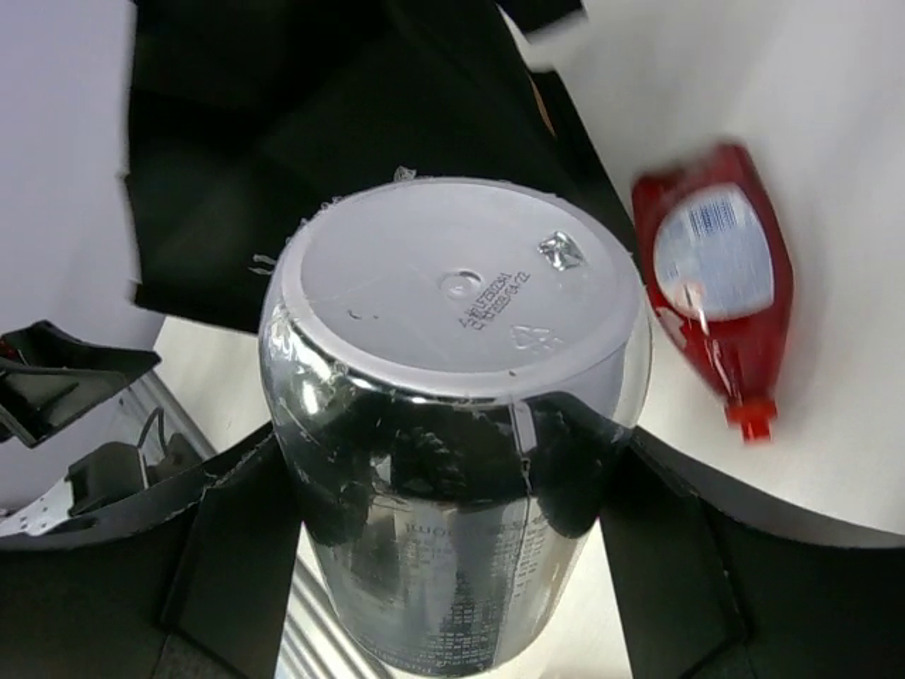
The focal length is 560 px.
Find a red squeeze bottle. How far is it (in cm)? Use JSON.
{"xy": [714, 255], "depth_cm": 36.8}
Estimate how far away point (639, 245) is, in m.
0.413
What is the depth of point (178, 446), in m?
0.790
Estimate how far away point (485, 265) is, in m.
0.101
